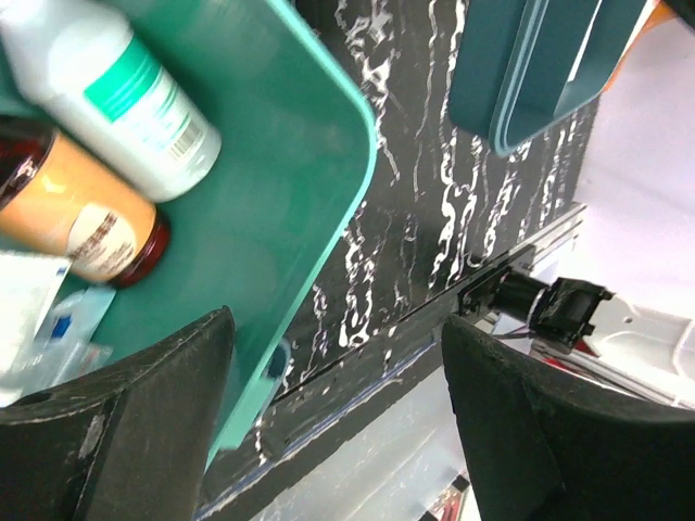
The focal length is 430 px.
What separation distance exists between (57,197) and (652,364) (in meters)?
0.522

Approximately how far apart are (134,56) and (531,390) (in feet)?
0.535

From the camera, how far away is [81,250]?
0.534 ft

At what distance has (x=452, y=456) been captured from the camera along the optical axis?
0.773 metres

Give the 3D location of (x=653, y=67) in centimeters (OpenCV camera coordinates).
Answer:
(45.1, -28.2, 60.5)

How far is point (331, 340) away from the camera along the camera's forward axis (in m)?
0.378

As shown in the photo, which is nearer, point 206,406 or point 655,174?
point 206,406

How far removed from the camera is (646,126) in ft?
2.088

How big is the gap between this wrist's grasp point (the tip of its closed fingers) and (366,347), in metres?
0.285

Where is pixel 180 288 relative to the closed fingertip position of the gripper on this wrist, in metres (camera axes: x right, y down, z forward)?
(-0.064, -0.009, 0.028)

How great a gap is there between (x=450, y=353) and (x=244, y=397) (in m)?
0.068

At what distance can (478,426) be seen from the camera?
105mm

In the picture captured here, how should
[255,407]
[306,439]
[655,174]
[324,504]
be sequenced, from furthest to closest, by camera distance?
[655,174]
[324,504]
[306,439]
[255,407]

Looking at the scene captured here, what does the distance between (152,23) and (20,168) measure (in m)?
0.069

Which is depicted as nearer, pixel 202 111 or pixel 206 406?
pixel 206 406

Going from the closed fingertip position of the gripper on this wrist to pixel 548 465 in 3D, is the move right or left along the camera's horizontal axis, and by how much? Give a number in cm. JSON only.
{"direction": "right", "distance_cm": 3.6}

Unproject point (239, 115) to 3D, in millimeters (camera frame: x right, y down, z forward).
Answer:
(-40, -59, 169)

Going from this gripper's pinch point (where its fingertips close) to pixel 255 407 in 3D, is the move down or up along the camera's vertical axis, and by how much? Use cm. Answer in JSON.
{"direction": "down", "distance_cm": 3.1}

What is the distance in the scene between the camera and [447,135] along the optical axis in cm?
38.6

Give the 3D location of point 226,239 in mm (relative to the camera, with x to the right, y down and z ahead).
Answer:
(-46, -10, 171)

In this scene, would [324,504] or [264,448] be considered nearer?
[264,448]

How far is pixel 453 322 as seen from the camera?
13.0cm

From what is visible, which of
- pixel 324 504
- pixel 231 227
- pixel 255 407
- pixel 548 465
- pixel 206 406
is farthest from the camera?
pixel 324 504

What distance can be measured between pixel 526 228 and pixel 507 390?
574 millimetres

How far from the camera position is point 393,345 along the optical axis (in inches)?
18.19

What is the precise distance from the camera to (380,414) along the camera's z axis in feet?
1.637

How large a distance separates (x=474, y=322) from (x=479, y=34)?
46.5cm
